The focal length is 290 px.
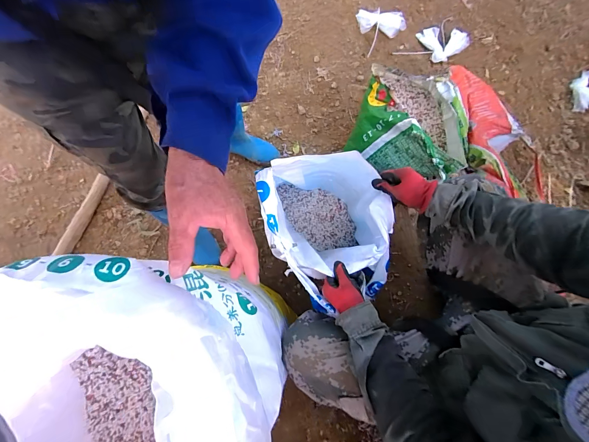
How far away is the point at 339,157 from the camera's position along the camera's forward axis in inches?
26.53

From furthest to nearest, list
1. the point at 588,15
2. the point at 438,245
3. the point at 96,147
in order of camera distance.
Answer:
the point at 588,15
the point at 438,245
the point at 96,147

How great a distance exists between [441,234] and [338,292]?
0.269 metres

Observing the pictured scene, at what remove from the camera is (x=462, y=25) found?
4.190ft

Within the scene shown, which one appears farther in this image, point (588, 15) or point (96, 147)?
point (588, 15)

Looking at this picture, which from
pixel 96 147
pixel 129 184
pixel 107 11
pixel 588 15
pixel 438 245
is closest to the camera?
pixel 107 11

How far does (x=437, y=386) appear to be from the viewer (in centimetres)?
57.6

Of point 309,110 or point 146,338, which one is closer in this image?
point 146,338

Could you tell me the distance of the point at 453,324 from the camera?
1.906 feet

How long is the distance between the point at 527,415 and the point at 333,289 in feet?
1.095

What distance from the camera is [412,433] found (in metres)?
0.469

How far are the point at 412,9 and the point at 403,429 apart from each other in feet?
4.986

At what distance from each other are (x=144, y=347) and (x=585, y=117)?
5.502ft

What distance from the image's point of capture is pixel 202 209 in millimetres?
273

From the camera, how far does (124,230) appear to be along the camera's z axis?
3.214ft

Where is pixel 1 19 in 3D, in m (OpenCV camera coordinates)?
(-0.325, -0.223, 0.321)

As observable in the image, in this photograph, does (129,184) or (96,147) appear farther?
(129,184)

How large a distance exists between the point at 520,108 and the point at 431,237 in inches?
36.33

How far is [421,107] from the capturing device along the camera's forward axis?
843 mm

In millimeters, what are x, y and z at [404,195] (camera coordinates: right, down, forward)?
(224, -51, 588)

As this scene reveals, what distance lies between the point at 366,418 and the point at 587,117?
143.5 centimetres

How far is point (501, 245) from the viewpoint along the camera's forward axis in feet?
1.750

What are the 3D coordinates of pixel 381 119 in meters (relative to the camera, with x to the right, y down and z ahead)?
(0.243, -0.284, 0.814)
